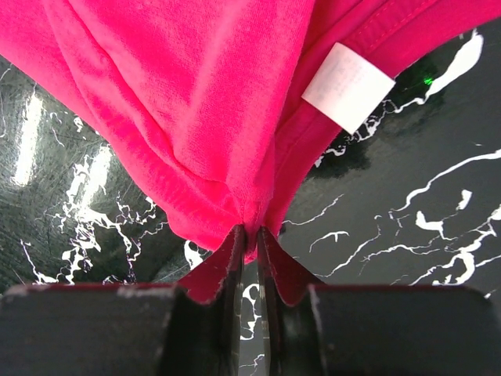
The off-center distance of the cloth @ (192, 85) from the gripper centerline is 2.6 cm left.
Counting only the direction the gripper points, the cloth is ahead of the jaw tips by 4.4 cm.
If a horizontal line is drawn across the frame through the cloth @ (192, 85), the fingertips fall below it.
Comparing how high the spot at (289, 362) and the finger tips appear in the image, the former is lower.
